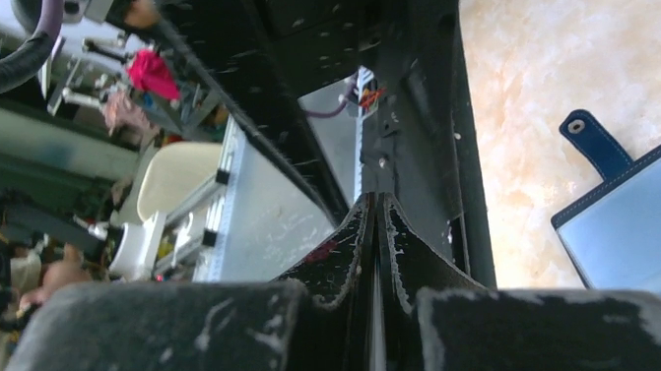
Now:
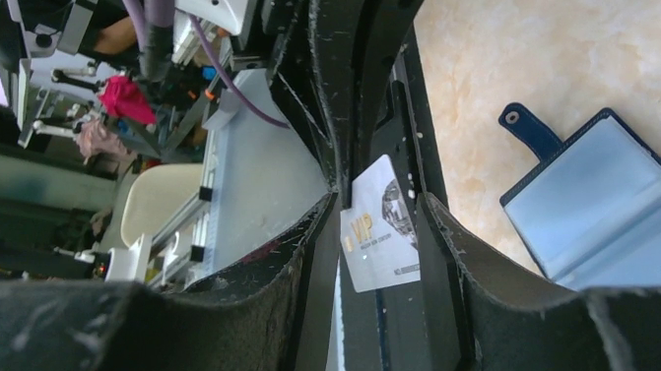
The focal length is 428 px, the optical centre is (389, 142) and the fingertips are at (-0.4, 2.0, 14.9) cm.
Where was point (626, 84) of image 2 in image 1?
out of view
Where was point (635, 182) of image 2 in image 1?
out of view
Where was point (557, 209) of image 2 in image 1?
[622, 238]
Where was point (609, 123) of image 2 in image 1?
out of view
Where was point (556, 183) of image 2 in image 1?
[624, 208]
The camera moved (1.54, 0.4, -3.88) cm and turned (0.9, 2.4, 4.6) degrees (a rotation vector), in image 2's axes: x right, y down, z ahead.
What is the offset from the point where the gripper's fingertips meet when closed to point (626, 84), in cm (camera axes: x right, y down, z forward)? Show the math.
Same point in image 1: out of view, so can't triangulate
Estimated depth ~ 28.8 cm
Right of the camera ~ 16.1 cm
Down from the camera ~ -4.0 cm
Offset = (right, down, depth) - fingertips = (16.1, -4.0, 28.8) - (-0.4, 2.0, 14.9) = (16.5, -6.0, 13.9) cm
Would closing now pinch that exact spot? no
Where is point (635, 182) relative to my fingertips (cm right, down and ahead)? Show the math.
Same point in image 1: out of view, so can't triangulate
Estimated depth ~ 25.5 cm
Right of the camera ~ 14.9 cm
Down from the camera ~ 2.4 cm
Offset = (right, down, depth) - fingertips = (14.9, 2.4, 25.5) - (-0.4, 2.0, 14.9) = (15.3, 0.4, 10.6) cm
Would closing now pinch that exact spot? no
